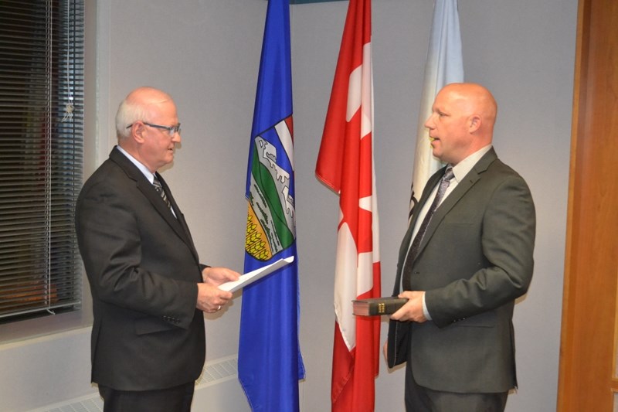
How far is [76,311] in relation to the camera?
10.6 feet

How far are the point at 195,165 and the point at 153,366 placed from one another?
1.56 m

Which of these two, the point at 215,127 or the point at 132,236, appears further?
the point at 215,127

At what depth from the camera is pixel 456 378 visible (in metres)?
2.31

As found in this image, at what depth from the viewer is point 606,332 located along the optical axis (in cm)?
321

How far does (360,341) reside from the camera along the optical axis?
11.2 feet

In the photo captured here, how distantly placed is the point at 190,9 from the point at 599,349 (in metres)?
2.60

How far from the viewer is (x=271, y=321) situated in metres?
3.54

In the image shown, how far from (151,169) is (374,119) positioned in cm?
176

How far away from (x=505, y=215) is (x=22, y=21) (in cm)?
217

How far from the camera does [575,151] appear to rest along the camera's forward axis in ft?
10.5

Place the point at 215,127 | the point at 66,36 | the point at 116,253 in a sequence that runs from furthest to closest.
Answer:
the point at 215,127 > the point at 66,36 > the point at 116,253

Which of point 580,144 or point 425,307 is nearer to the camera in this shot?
point 425,307

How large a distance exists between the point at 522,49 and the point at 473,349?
5.79ft

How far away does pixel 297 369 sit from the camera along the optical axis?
3564 mm

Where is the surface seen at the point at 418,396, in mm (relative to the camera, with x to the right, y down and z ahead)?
(385, 671, 2459)

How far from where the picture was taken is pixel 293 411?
3547 millimetres

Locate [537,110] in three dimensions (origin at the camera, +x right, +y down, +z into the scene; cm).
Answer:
(112, -47, 343)

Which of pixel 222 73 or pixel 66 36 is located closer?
pixel 66 36

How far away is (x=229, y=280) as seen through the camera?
258 centimetres

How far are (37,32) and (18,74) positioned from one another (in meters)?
0.22

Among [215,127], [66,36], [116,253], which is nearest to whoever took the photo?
[116,253]

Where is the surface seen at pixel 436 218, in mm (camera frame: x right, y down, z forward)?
(435, 42, 2393)
